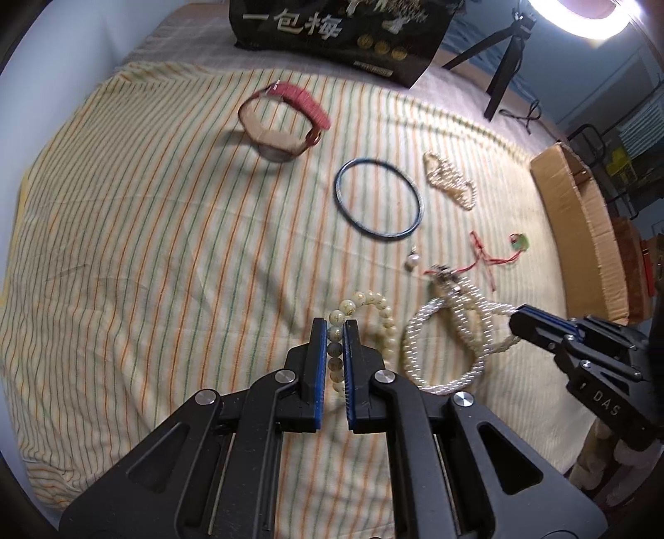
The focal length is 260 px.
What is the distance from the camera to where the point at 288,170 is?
0.172m

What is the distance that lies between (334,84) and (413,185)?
0.442ft

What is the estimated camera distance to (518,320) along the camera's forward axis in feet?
0.452

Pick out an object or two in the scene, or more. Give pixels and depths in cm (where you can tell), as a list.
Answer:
- small single pearl charm [411, 261]: 17.1 cm
- blue bangle [377, 199]
- cream bead bracelet [383, 311]
- red watch [286, 120]: 18.5 cm
- pearl strand [450, 180]
- striped cloth [165, 248]: 13.5 cm

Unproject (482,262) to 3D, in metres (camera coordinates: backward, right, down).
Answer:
(-0.191, 0.128, 0.001)

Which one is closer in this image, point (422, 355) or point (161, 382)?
point (161, 382)

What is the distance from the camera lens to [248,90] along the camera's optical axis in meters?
0.185

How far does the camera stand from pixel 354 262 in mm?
163

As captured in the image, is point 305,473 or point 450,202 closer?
point 305,473

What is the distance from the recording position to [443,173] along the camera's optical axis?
0.210 m

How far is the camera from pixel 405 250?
0.577ft

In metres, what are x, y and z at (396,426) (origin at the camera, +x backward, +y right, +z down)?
(-0.058, 0.017, 0.045)

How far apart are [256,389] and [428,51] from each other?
12.79 inches

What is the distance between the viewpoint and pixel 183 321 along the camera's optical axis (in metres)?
0.128

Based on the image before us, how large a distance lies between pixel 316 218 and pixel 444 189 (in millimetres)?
120

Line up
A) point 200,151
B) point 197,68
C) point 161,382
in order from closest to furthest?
point 161,382
point 200,151
point 197,68

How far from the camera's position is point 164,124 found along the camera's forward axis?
156mm

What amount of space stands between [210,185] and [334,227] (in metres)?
0.089
